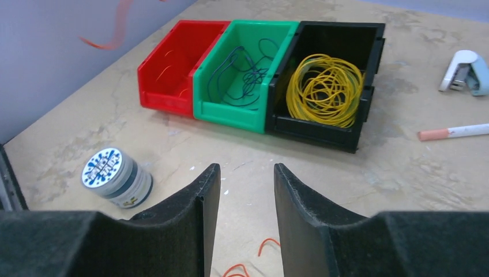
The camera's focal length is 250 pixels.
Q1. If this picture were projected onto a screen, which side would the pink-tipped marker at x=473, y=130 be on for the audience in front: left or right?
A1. right

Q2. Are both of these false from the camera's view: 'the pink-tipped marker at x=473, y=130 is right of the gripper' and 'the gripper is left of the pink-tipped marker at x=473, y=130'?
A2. no

